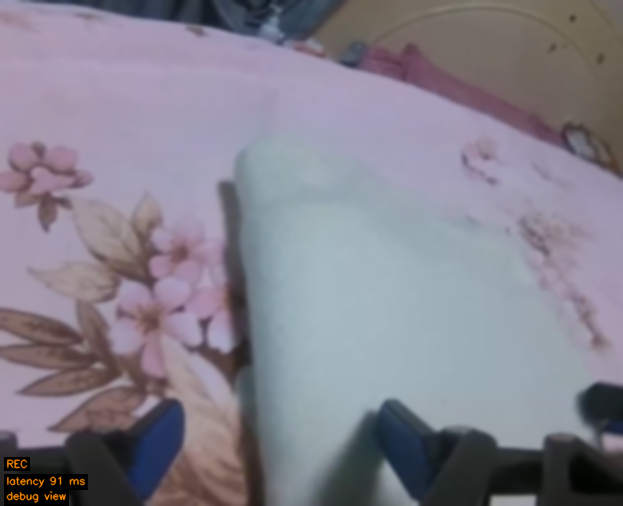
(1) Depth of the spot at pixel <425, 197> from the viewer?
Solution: ~36.0 cm
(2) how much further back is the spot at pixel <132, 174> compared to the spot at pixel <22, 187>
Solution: ~3.9 cm
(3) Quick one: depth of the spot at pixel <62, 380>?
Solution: ~15.2 cm
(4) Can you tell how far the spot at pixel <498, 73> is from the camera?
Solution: ~169.1 cm
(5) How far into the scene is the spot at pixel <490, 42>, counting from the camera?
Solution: ~158.7 cm
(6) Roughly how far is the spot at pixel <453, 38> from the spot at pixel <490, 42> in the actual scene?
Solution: ~15.7 cm
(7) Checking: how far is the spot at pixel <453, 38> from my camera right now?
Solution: ~156.4 cm
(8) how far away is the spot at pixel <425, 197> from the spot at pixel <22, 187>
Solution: ~27.7 cm
